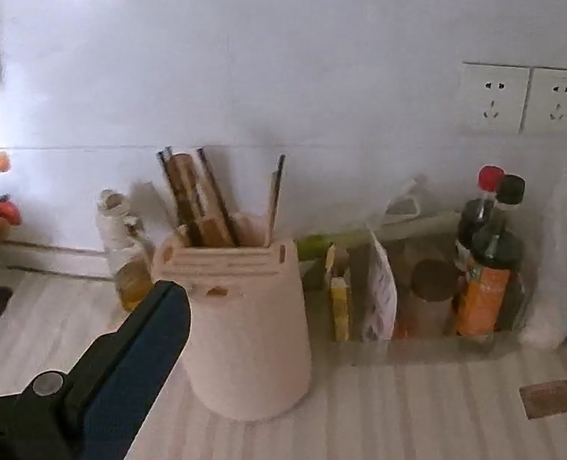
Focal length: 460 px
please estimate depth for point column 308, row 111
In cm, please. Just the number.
49.8
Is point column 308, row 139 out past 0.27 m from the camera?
yes
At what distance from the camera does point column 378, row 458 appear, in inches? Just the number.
17.6
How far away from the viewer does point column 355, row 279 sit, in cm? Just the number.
53.8
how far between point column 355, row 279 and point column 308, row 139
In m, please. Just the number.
0.172
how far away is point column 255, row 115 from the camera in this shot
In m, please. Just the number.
0.509
